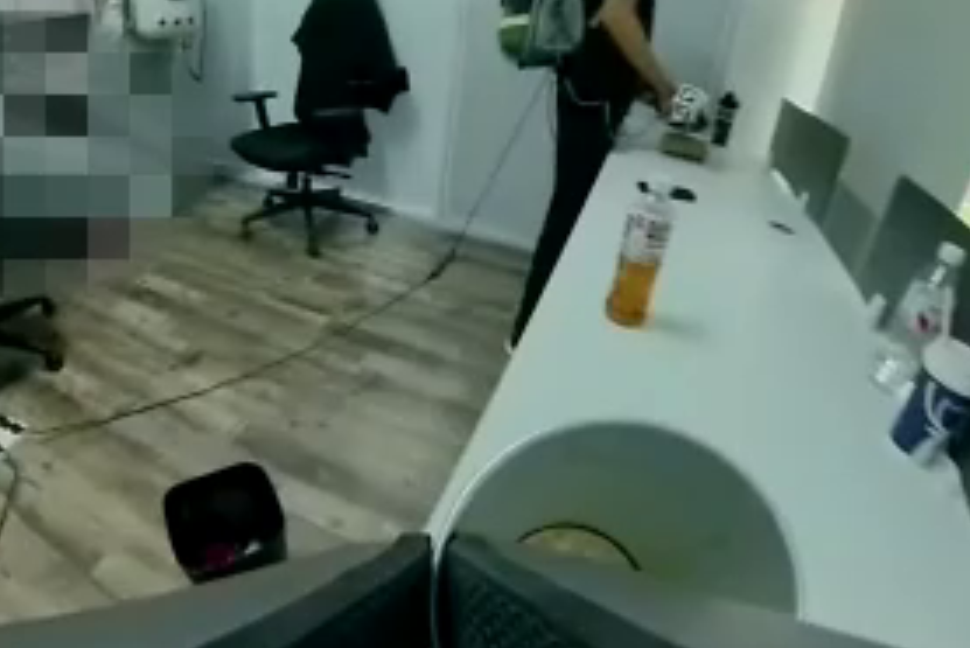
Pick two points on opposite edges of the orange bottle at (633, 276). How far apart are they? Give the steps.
Actual size ~ 20.0 cm
Edge pixels: (619, 324), (661, 187)
Size in pixels = sqrt((661 - 619)**2 + (324 - 187)**2) = 143 px
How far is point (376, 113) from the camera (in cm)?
270.3
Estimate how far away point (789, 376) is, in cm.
65.6
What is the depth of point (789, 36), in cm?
185.4
